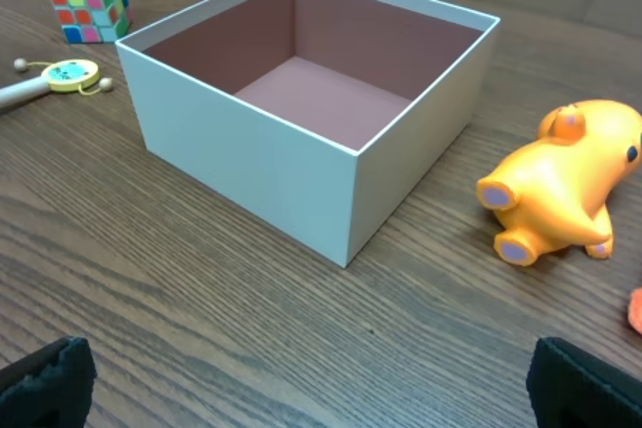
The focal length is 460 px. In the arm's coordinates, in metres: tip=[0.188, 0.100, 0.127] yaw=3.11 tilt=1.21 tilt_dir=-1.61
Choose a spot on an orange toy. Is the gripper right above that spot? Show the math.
Orange toy: pixel (546, 189)
Going straight down, the gripper lands: below the picture
Gap right in the picture: about 0.135 m
Gap up in the picture: about 0.140 m
Picture right, in the arm's axes = (cos(yaw), sin(yaw)) = (cos(3.11), sin(3.11)) = (-1.000, 0.032)
Picture up, in the arm's axes = (-sin(yaw), cos(yaw)) = (-0.032, -1.000)
Move = gap right * picture right + gap up * picture up = 0.135 * (-1.000, 0.032) + 0.140 * (-0.032, -1.000) = (-0.139, -0.136) m
Goal = tip + move = (0.188, 0.100) + (-0.139, -0.136) = (0.049, -0.036) m
Distance to move = sqrt((-0.139)^2 + (-0.136)^2) = 0.194 m
Lined up (within 0.02 m)? 0.194 >= 0.02, so no
